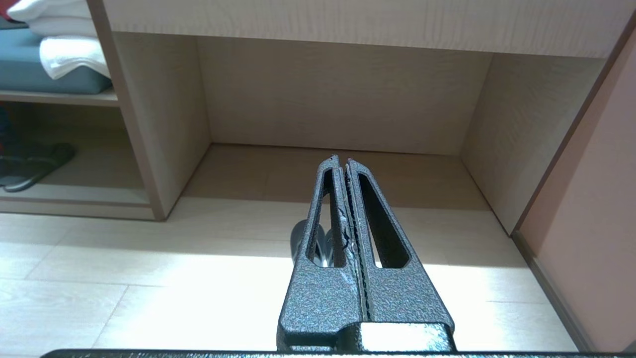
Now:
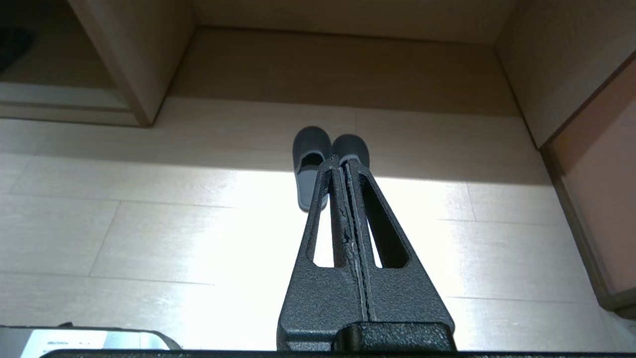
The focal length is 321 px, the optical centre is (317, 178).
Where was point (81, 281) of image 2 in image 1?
out of view
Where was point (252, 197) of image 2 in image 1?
[252, 280]
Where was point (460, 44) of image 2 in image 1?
[431, 155]
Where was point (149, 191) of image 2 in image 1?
[156, 276]
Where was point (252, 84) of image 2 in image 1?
[256, 187]
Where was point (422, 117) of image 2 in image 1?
[404, 211]
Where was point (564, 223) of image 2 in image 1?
[546, 301]
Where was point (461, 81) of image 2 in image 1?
[435, 183]
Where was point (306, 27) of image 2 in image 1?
[302, 144]
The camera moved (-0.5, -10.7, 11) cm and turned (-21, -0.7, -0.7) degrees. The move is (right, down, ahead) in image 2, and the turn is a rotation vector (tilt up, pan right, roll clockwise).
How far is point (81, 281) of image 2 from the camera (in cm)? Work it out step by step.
Same point in image 1: out of view, so can't triangulate
Depth by eye ≈ 71.8 cm
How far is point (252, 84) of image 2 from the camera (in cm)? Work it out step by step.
Same point in image 1: (256, 187)
Lens distortion: small
Without the rotation = (256, 187) rotated by (21, 0.7, 0.7) degrees = (257, 64)
Disparity in y = 64 - 84 = -20 px
Pixels from centre = 64 - 178 = -114 px
Depth = (focal length * move down - pixels from centre * move ahead) / disparity = (321 * (-10.7) - (-114) * 11) / (-20) = (-3434.7 - (-1254)) / (-20) = -2180.7 / (-20) = 109.0 cm
